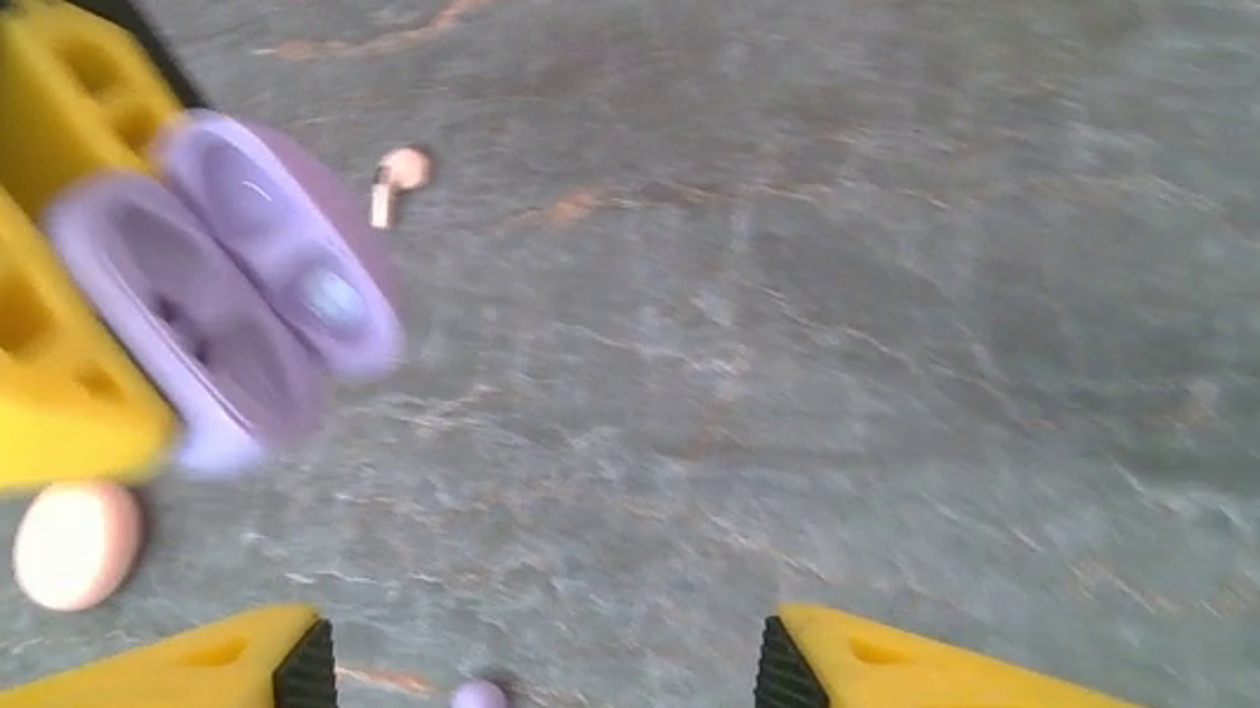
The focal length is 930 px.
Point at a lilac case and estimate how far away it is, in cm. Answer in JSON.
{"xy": [241, 383], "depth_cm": 13.8}
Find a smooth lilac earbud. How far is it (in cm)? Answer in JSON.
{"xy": [477, 706], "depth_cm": 27.1}
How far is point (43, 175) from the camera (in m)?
0.14
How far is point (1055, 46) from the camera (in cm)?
29.0
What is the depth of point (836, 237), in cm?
29.3
